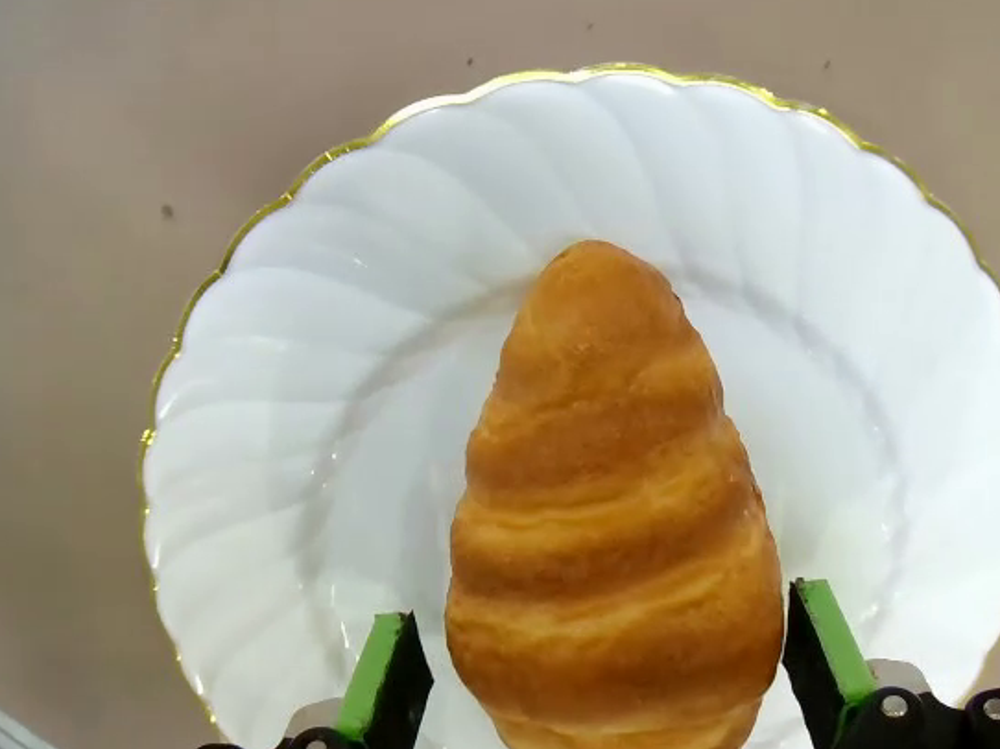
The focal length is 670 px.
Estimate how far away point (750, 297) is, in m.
0.13
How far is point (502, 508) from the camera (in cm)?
11.8
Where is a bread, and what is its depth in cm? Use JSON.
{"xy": [600, 454], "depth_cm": 11.3}
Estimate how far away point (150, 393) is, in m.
0.14
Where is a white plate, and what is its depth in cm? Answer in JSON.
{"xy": [303, 421], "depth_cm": 13.4}
